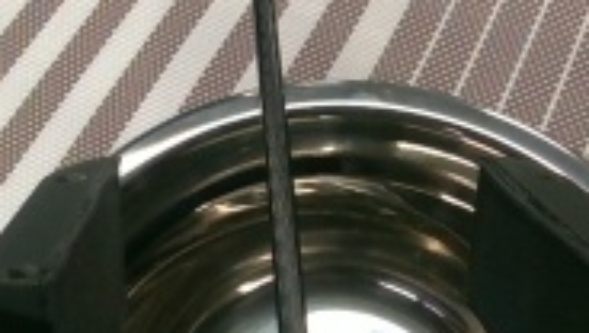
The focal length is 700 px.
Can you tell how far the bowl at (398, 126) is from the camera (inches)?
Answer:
5.7 in.
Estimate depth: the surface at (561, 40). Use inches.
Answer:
8.4 in.
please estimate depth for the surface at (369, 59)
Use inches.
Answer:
8.3 in.
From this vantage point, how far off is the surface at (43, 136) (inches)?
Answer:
7.9 in.
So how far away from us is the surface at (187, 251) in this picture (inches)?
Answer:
6.0 in.
